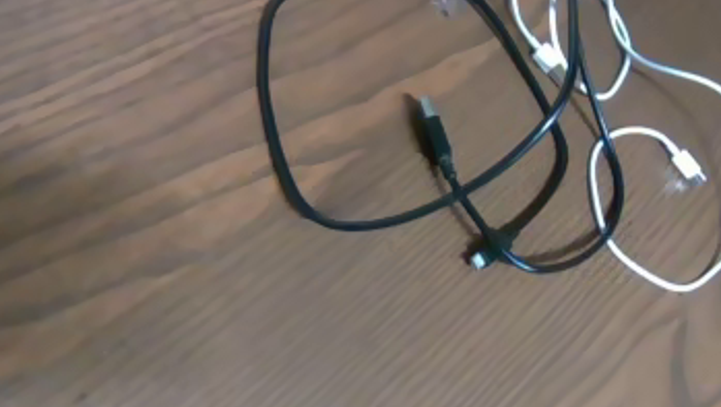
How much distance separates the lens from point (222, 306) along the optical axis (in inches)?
10.34

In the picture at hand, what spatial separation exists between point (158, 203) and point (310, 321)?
3.04 inches

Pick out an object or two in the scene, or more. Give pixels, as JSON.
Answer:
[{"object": "black cable", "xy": [273, 135]}]

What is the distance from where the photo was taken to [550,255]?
1.141 ft

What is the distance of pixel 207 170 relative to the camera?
0.925ft

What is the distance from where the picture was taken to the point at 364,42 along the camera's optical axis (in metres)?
0.34

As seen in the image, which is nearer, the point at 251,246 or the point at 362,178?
the point at 251,246

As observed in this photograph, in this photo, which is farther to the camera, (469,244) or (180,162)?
(469,244)

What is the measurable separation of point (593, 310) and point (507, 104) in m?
0.12

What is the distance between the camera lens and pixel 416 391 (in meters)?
0.28

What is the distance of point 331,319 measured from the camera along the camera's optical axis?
281 mm

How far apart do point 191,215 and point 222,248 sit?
0.059 ft

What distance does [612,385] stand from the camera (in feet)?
1.09

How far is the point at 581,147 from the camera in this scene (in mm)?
388

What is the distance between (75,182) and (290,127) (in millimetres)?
95

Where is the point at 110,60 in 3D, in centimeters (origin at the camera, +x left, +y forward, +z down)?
(10.2, 28.2, -5.8)

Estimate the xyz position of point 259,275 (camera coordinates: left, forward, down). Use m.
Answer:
(0.041, 0.274, 0.030)

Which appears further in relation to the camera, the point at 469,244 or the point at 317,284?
the point at 469,244
